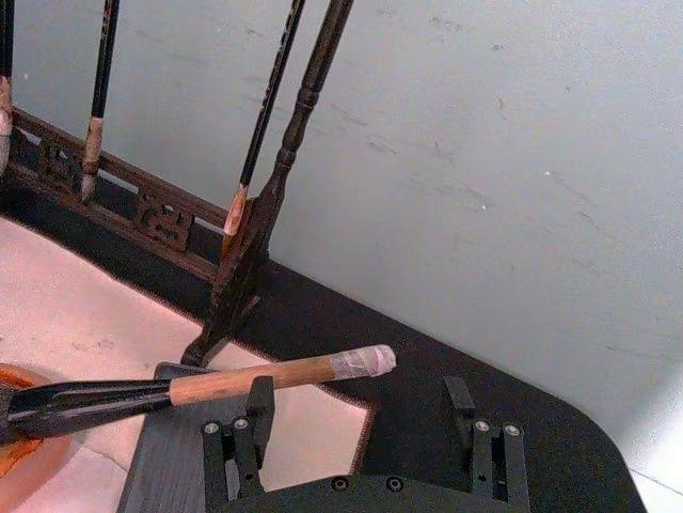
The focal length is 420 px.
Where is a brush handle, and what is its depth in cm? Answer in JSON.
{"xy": [374, 360], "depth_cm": 21.8}
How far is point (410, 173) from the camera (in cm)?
42.2
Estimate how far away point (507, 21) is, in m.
0.353
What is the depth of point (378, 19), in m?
0.381
